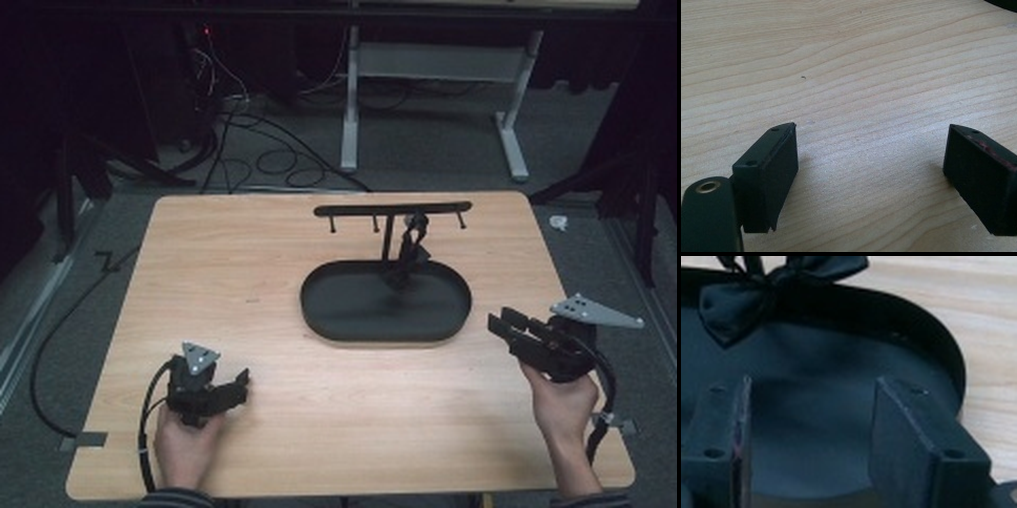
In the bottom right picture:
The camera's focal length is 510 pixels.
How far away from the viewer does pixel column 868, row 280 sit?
Approx. 38.0 cm
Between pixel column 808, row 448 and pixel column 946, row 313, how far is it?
Approx. 13.8 cm
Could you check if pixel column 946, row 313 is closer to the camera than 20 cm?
No
